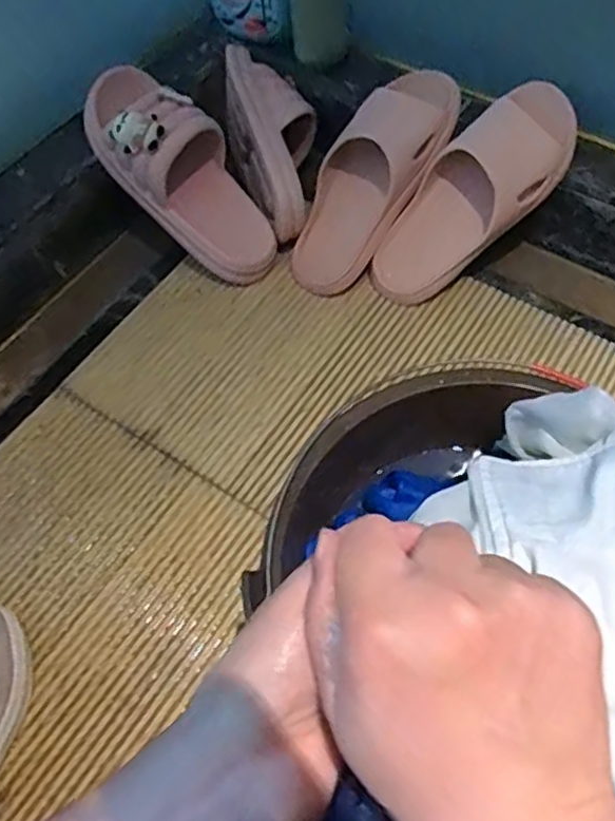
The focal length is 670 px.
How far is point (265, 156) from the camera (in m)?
0.716
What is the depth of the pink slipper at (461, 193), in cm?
68.9
